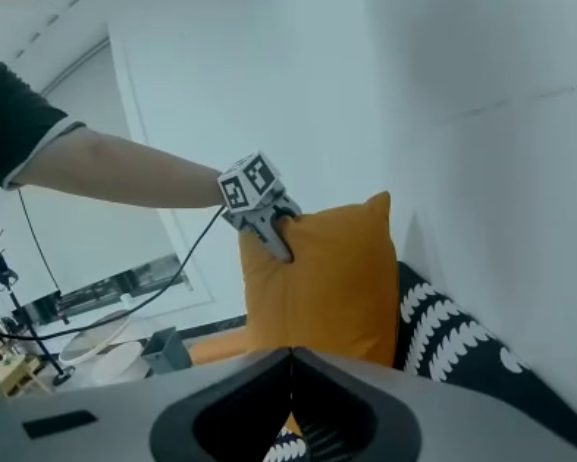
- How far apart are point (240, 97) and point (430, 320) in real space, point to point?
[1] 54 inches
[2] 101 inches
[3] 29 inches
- 1
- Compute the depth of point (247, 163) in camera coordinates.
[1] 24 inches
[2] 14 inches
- 2
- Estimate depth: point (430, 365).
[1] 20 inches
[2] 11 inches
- 2
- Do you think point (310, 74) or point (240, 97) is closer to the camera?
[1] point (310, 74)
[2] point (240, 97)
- 1
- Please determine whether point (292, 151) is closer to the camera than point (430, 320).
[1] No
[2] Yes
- 1
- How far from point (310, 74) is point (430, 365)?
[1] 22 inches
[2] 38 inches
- 2
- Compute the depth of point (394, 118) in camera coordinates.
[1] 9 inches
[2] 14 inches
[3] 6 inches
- 2
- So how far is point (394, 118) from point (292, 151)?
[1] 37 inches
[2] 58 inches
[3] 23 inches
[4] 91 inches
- 1
